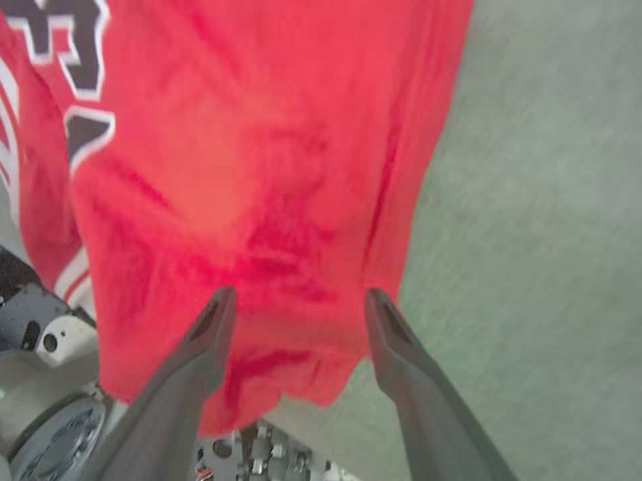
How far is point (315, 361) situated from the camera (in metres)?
0.164

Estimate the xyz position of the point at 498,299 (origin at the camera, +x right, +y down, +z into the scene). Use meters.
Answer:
(0.074, 0.025, 0.143)

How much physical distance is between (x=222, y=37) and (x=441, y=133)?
0.094 metres

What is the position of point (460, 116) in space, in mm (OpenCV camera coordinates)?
(54, -48, 132)

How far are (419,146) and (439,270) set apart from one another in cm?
5.2

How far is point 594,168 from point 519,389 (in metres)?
0.096

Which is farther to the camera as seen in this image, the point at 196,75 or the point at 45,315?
the point at 45,315

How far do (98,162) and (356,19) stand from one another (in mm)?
124

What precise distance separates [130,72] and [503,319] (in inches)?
7.45

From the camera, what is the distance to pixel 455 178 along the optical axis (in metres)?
0.137

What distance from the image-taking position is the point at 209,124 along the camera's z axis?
0.442ft

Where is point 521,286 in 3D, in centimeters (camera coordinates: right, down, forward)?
(8.2, 1.9, 14.1)

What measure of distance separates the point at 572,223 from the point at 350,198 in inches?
3.42

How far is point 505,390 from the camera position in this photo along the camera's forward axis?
149 mm

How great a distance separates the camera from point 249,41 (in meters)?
0.126

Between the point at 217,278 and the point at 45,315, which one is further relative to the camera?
the point at 45,315

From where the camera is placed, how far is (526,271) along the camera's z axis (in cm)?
14.0

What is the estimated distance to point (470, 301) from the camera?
14.5cm

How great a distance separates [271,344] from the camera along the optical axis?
15.8cm

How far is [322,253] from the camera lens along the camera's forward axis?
5.66 inches
